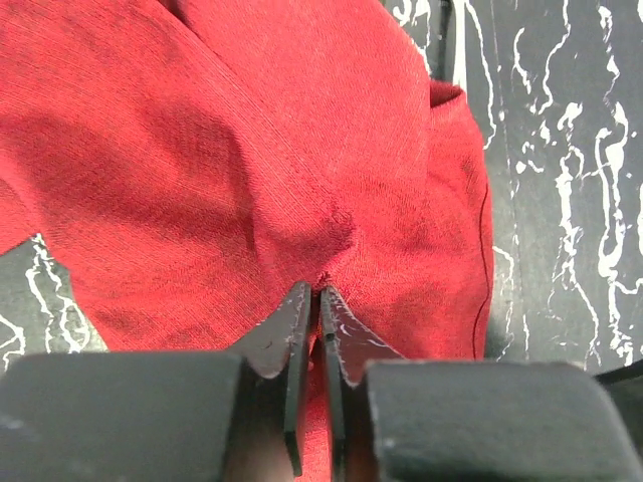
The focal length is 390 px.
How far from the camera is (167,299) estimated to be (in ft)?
0.559

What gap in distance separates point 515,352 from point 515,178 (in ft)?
0.384

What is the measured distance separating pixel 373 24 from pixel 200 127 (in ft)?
0.277

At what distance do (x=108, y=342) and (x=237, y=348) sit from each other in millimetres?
123

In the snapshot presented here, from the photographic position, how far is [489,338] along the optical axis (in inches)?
10.10

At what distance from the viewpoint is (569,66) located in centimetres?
26.1

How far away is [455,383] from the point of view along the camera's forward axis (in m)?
0.038

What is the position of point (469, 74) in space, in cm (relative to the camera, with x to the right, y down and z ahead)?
(9.2, -10.6, 24.3)

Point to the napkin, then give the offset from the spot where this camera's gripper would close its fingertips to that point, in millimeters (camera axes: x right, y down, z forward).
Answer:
(242,151), offset (-30, -57, 7)

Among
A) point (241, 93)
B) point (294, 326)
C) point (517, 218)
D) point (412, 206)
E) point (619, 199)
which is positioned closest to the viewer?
point (294, 326)

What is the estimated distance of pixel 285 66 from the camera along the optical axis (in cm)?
15.6

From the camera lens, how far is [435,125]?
0.604 feet

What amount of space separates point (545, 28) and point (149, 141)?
257 mm

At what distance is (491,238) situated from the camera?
0.234 meters

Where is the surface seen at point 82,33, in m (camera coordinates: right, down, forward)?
(-0.097, -0.086, 0.157)

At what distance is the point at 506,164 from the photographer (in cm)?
25.3

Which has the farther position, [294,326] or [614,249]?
[614,249]

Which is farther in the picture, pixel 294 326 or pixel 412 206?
pixel 412 206
